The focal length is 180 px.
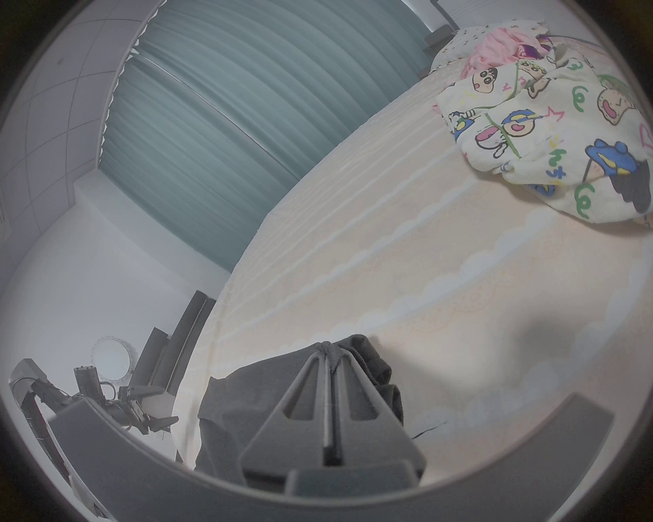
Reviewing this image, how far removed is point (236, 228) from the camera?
1.830 meters

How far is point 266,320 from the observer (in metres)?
0.257

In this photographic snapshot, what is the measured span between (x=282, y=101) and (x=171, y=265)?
2065 mm

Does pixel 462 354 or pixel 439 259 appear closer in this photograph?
pixel 462 354

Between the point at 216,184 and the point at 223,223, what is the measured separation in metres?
0.447

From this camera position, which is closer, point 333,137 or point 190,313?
point 333,137

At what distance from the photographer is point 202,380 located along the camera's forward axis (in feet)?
1.035

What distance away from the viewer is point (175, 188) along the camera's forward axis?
1.454m

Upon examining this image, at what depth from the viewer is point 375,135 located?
473mm

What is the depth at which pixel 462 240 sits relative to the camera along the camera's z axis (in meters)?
0.108

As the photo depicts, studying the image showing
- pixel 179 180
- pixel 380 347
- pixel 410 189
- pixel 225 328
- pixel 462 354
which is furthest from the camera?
pixel 179 180

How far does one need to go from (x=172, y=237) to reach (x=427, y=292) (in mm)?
2643

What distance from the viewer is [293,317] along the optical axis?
0.207 meters

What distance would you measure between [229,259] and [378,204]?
2326mm

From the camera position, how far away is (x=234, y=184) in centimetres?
149.3

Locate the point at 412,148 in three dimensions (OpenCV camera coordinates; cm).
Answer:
(14.3, -18.9, 24.4)

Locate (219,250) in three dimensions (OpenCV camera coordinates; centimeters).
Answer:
(-135.8, -14.2, 203.2)

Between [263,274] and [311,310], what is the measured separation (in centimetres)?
25.1

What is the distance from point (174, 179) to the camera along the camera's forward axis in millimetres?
1387

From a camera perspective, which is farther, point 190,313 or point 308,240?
point 190,313

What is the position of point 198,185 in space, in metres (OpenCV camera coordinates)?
(-1.305, -0.777, 1.474)

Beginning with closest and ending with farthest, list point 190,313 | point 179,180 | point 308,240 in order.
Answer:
point 308,240 < point 179,180 < point 190,313

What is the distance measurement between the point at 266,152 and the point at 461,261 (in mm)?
1624
